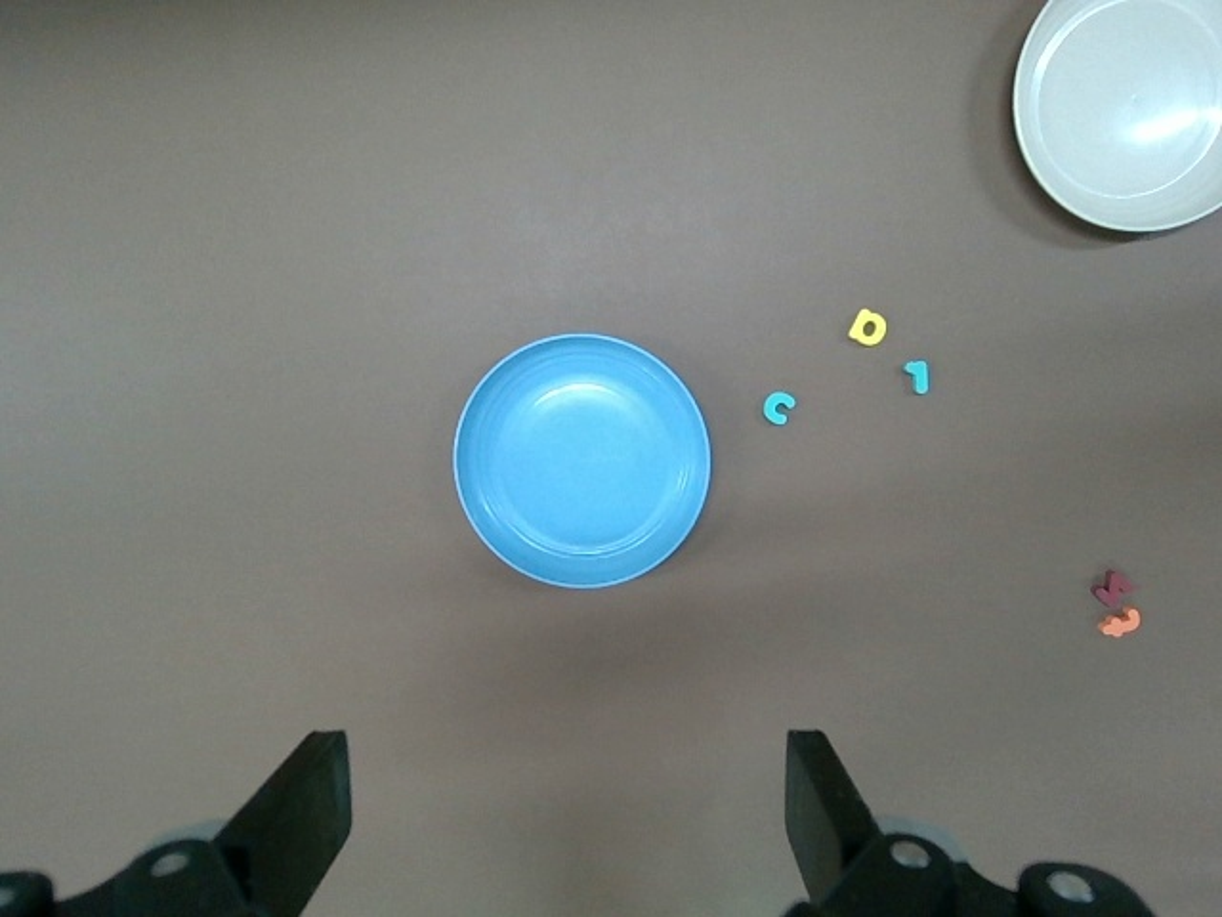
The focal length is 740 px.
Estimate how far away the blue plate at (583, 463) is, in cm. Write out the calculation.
True size ≈ 19.6 cm
Edges: (455, 461), (709, 461)
Size in pixels = 709 - 455 = 254 px
Distance = focal length · true size / size in pixels = 740 · 19.6 / 254 = 57.1 cm
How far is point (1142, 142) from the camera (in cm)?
54.8
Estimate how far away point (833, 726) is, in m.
0.619
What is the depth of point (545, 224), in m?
0.569
